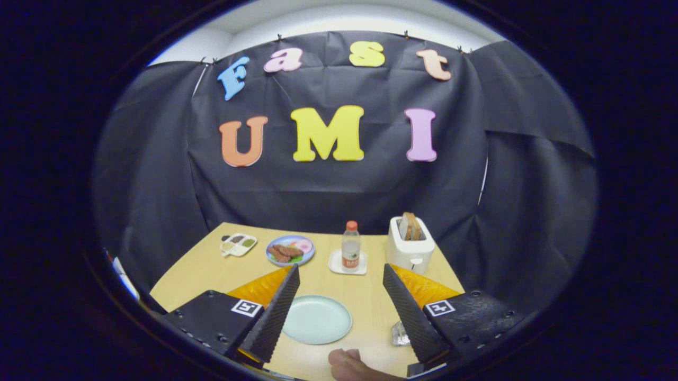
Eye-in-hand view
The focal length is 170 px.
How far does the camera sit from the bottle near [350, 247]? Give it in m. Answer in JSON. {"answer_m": 0.492}
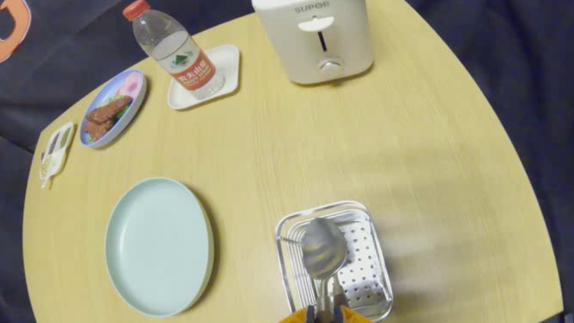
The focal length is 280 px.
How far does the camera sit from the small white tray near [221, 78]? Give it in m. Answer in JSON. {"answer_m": 0.439}
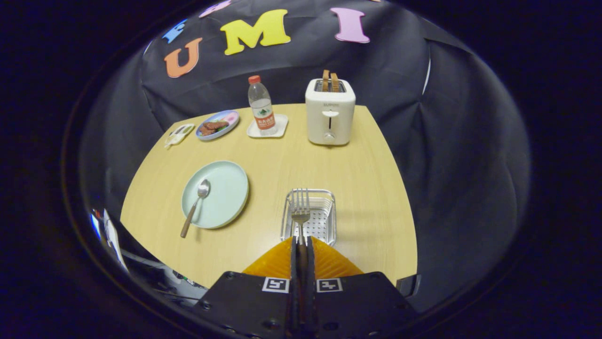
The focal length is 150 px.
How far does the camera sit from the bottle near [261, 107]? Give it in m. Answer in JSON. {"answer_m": 0.379}
